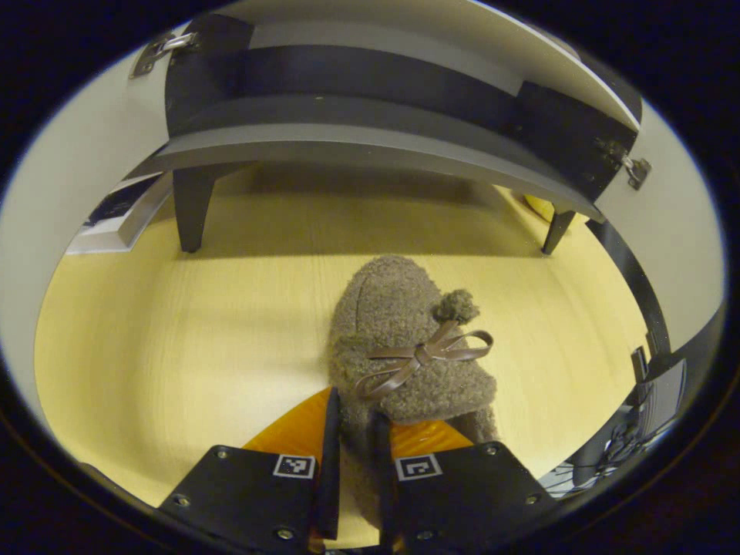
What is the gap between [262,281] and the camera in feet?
0.639

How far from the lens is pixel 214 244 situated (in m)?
0.207

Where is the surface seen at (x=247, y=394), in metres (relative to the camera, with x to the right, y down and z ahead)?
(-0.082, 0.091, 0.136)

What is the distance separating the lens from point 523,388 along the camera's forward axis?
174mm

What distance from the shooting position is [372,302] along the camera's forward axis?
0.498 feet

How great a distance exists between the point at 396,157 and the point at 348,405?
0.169 metres

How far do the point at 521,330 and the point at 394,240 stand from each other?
0.173 metres

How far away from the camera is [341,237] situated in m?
0.245

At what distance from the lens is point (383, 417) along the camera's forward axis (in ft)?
0.321

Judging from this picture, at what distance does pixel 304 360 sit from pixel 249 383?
0.146 ft

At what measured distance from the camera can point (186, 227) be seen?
173 mm

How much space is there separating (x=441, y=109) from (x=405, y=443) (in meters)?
0.433

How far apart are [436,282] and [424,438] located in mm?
172

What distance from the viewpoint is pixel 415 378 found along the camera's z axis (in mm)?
106

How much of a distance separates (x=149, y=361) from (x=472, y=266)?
327 millimetres

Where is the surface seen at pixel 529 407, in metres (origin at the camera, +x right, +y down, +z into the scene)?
(0.152, 0.135, 0.163)

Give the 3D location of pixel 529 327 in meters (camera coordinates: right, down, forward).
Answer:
(0.172, 0.059, 0.220)

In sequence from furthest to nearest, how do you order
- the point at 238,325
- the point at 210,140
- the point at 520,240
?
the point at 520,240
the point at 238,325
the point at 210,140

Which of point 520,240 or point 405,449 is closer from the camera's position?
point 405,449

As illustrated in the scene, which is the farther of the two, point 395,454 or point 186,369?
point 186,369

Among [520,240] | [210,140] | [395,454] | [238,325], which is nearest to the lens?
[395,454]

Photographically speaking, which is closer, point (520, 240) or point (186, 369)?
point (186, 369)

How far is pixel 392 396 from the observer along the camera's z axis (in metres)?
0.100
